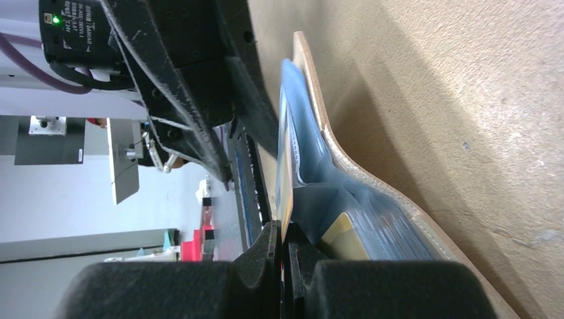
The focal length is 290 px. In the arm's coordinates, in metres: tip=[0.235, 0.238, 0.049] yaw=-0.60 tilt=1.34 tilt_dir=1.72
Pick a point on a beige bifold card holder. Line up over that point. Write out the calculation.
Beige bifold card holder: pixel (357, 217)
Where the gripper would land: (352, 228)
Offset right in the picture ≈ 0.032 m
Offset up in the picture ≈ 0.011 m
Picture right, in the arm's axes = (cos(yaw), sin(yaw)) = (cos(-0.60), sin(-0.60)) = (0.825, -0.565)
Picture up, in the arm's axes = (-sin(yaw), cos(yaw)) = (0.565, 0.825)
Move = offset right · picture right + offset up · picture up = 0.032 · (0.825, -0.565) + 0.011 · (0.565, 0.825) = (0.033, -0.009) m
Target = tip + move = (0.235, 0.238) + (0.033, -0.009) = (0.268, 0.229) m
Distance to move = √(0.033² + (-0.009)²) = 0.034 m
Lined up to begin with (within 0.02 m)? 0.034 ≥ 0.02, so no
